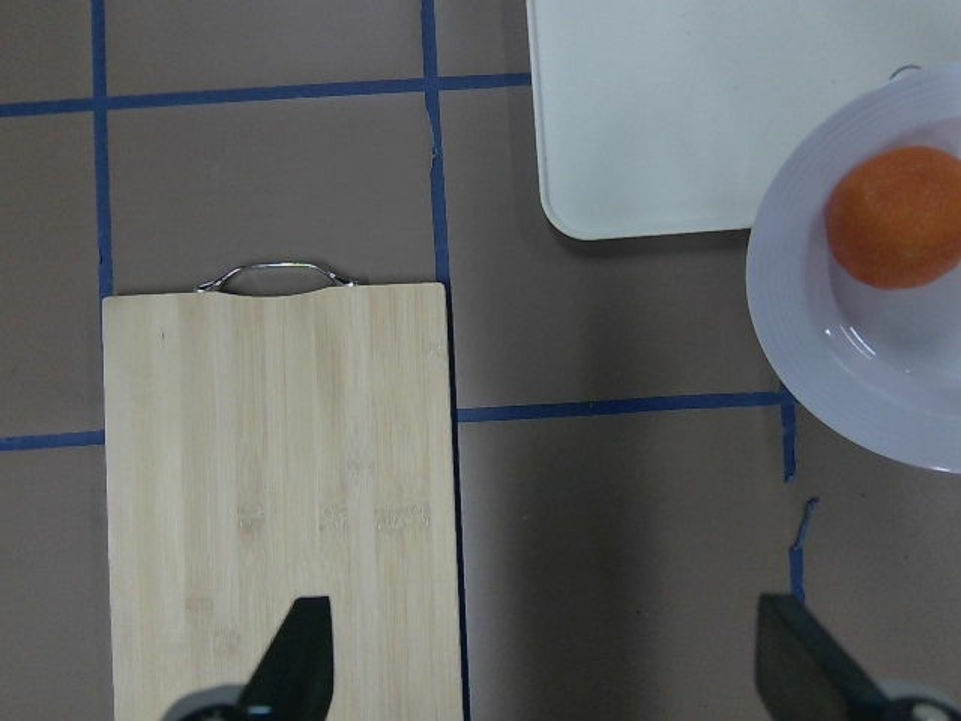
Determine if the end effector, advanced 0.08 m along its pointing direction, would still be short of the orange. yes
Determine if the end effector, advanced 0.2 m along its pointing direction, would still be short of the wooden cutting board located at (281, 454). yes
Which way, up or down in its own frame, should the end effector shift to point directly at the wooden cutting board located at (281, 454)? down
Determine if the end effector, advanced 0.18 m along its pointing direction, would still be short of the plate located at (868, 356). yes
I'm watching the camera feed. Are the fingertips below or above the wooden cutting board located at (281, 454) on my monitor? below
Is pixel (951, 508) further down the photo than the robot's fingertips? no
